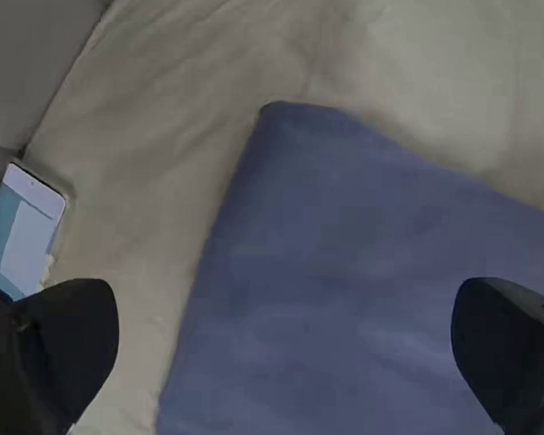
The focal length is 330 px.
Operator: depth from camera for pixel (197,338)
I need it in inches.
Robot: Approx. 6.9 inches
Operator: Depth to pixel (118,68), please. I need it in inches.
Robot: Approx. 7.4 inches
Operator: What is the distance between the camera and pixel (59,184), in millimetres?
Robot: Approx. 185 millimetres
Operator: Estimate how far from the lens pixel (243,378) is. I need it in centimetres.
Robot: Approx. 17.2 centimetres
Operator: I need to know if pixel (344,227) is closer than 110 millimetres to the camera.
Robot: No
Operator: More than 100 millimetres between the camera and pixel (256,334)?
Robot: Yes
